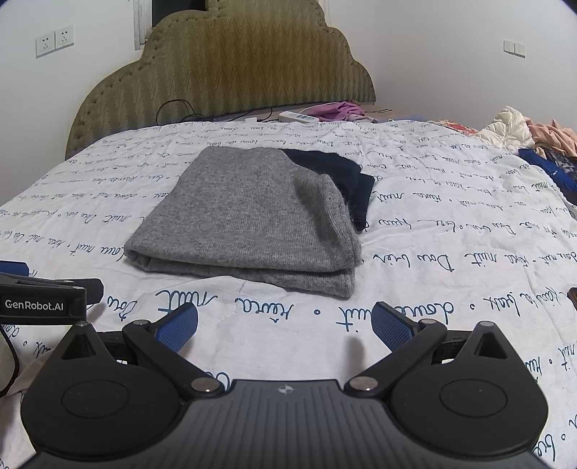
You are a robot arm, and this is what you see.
The spot at pixel <277, 327>: more than 0.4 metres from the lens or not?
=> no
So how far away from us is the headboard at <231, 69> in this picture?
=> about 1.091 metres
For the log: distance between the folded grey garment at <249, 220> and the headboard at <231, 69>?
=> about 1.190 metres
Which one's nearer, the spot at pixel <298, 340> or the spot at pixel <414, 233>?
=> the spot at pixel <298, 340>
